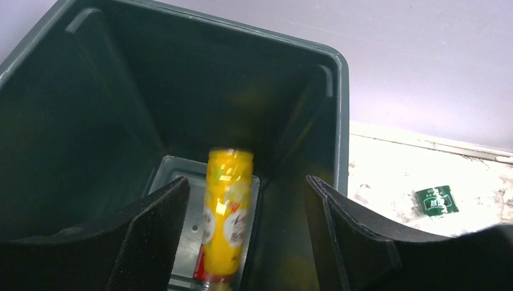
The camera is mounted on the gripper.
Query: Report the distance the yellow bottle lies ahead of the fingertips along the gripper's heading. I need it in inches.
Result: It's 3.4 inches.
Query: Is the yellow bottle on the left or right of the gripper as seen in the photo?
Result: Left, I think.
